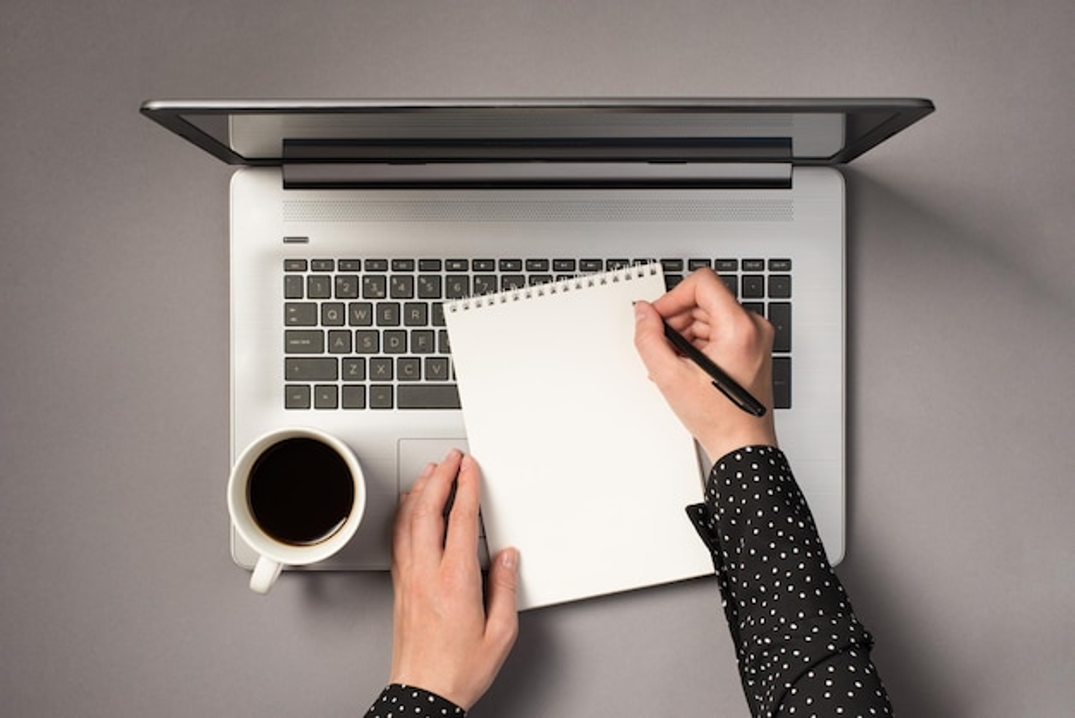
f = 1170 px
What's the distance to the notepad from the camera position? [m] ~0.750 metres
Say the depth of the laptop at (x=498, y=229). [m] ~0.755 metres
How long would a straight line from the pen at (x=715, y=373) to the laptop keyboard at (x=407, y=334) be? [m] ~0.199 metres
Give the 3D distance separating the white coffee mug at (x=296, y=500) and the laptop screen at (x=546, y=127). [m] ~0.282 metres
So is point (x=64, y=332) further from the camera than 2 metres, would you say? no
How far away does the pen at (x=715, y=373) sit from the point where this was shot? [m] ~0.702 metres
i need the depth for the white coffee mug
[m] ~0.741 metres
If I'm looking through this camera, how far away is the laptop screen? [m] ~0.710 metres
